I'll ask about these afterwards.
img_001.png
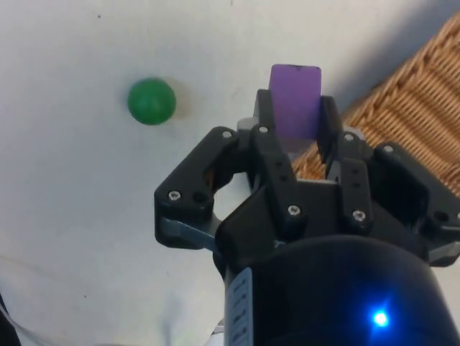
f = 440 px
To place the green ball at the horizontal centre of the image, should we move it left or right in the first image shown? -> right
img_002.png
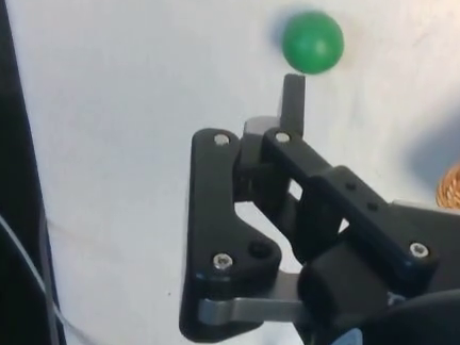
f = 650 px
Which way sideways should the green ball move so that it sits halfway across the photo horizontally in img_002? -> left
